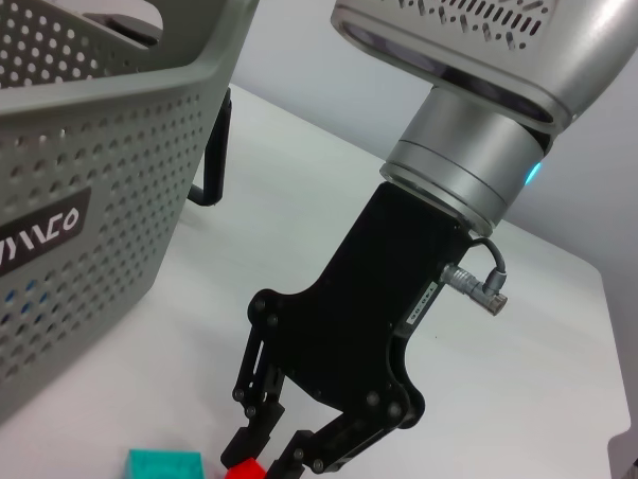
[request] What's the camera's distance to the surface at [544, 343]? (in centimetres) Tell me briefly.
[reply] Estimated at 56.2 centimetres.
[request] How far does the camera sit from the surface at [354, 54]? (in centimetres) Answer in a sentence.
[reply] It's about 87.4 centimetres away.
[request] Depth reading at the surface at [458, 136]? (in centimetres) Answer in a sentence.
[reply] It's roughly 24.2 centimetres from the lens.
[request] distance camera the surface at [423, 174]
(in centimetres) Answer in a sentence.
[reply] Its depth is about 24.4 centimetres.
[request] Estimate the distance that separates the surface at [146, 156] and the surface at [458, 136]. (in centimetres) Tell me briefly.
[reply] Close to 12.8 centimetres.
